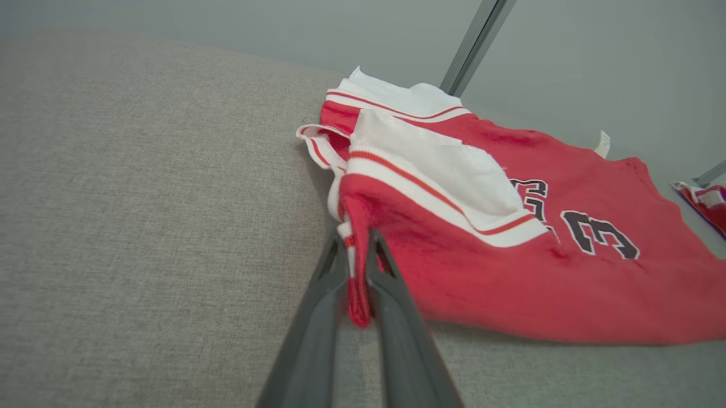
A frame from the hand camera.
Check which of pixel (178, 187) and pixel (557, 181) is farther from the camera. -> Pixel (557, 181).
What's the 3D distance the garment @ (511, 277) to pixel (580, 98), in millimeters? -> 746 mm.
does the garment @ (511, 277) sit further than 280 mm away from the lens
Yes or no? -> No.
How far apart are pixel (163, 217) and pixel (178, 187) in real space, point to point, in millimeters? -> 23 mm.
How far is pixel (480, 183) from where the picture was taken, in millimeters? -> 164 mm.
Need depth of pixel (443, 89) from the camera. I need it in millimeters. -> 645 mm.
depth check: pixel (580, 98) vs pixel (140, 322), which is farther -> Pixel (580, 98).
How much distance separates the camera from pixel (163, 217), in millimeters? -> 155 mm.
